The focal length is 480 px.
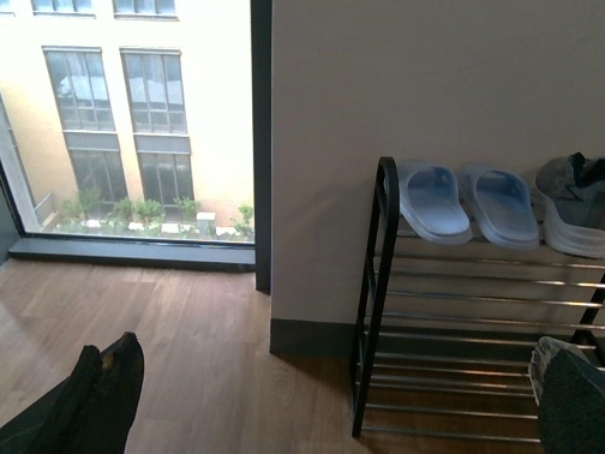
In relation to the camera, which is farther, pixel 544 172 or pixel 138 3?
pixel 138 3

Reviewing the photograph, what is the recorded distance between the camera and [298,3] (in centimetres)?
68.5

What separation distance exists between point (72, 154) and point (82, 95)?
186mm

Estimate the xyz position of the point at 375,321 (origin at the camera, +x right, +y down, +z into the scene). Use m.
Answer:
(0.123, 0.160, 0.810)

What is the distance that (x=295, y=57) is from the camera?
0.730m

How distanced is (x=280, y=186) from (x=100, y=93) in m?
0.702

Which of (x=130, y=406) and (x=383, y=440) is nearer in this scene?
(x=130, y=406)

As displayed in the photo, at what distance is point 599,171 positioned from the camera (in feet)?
2.198

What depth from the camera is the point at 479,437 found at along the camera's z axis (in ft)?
2.824

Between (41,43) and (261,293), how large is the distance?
2.800 feet

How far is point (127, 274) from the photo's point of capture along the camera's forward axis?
1.332 m

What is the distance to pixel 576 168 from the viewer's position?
686mm

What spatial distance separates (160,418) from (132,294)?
431 mm

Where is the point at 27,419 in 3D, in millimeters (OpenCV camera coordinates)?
(-42, 29, 70)

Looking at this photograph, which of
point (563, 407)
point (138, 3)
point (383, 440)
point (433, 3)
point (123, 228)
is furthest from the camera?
point (123, 228)

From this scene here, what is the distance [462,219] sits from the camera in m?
0.666

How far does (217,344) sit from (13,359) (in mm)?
462

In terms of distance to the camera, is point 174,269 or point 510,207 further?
point 174,269

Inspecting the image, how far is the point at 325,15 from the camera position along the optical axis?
690 millimetres

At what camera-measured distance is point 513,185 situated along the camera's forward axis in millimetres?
736

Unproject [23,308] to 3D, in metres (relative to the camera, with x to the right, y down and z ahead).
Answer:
(-0.722, 0.209, 1.206)

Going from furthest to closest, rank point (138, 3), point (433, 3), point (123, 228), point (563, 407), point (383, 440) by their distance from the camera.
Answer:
point (123, 228), point (138, 3), point (383, 440), point (433, 3), point (563, 407)

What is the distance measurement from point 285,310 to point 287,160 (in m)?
0.352
